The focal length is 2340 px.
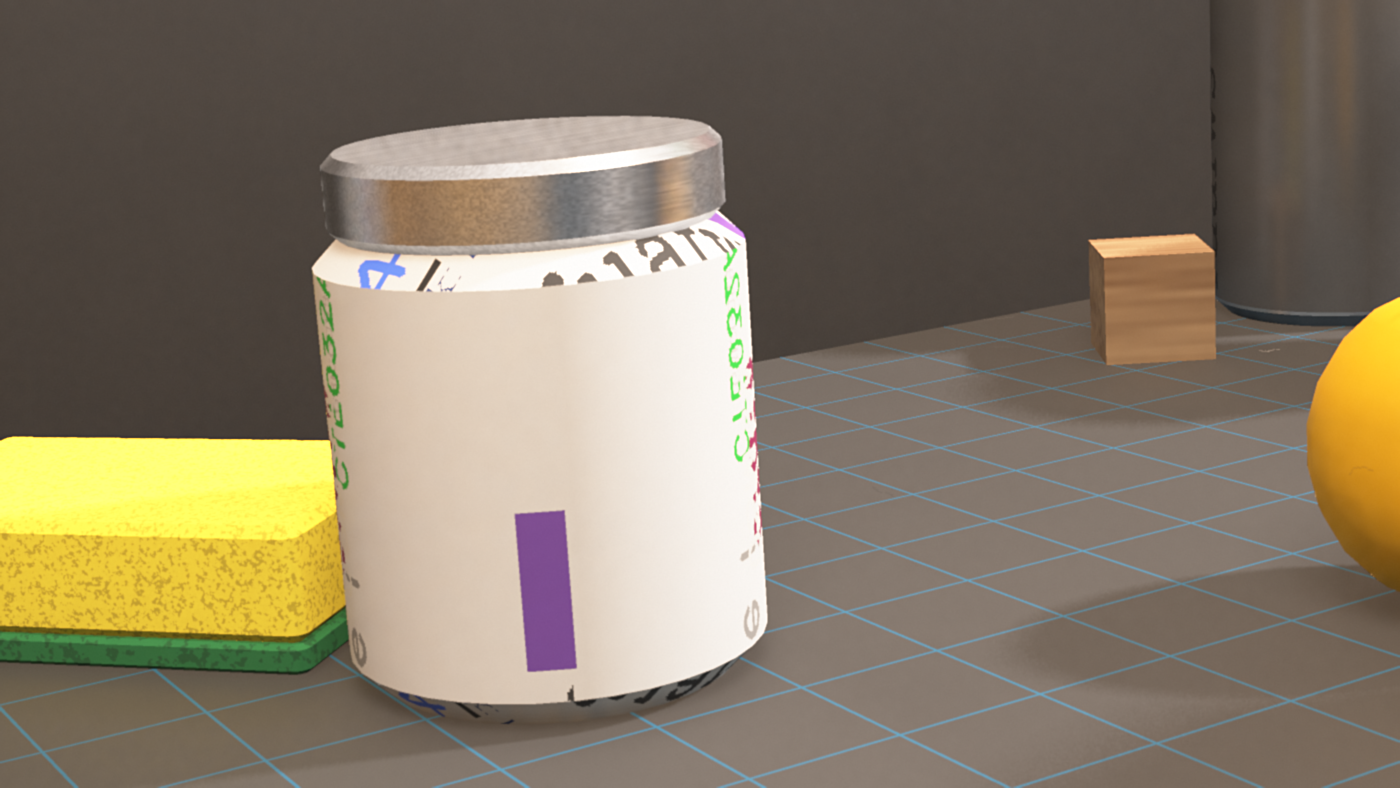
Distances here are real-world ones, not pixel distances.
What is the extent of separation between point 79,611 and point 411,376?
3.99 inches

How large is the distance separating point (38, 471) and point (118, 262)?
1.395 ft

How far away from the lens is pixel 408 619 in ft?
1.328

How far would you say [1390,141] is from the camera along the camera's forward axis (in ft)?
2.191

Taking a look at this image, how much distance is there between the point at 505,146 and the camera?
1.340 feet

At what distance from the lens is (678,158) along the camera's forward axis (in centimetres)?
39.6

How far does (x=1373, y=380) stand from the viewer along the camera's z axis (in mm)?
417

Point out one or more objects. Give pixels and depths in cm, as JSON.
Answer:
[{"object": "sponge", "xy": [170, 554], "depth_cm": 44.1}, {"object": "jar", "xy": [541, 415], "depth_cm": 38.9}]

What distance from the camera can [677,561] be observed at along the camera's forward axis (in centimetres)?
40.3

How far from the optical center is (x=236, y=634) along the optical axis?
441mm

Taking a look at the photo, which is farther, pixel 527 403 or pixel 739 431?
pixel 739 431

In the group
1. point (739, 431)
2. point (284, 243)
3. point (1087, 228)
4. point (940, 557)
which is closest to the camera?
point (739, 431)

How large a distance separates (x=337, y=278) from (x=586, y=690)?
8.2 centimetres

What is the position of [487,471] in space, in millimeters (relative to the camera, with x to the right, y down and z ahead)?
(-36, 13, 391)

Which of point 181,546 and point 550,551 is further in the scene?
point 181,546

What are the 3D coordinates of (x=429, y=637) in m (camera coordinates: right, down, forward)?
(-0.047, 0.042, 0.403)

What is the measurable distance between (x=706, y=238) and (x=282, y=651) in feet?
0.375

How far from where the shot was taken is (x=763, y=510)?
1.742 feet
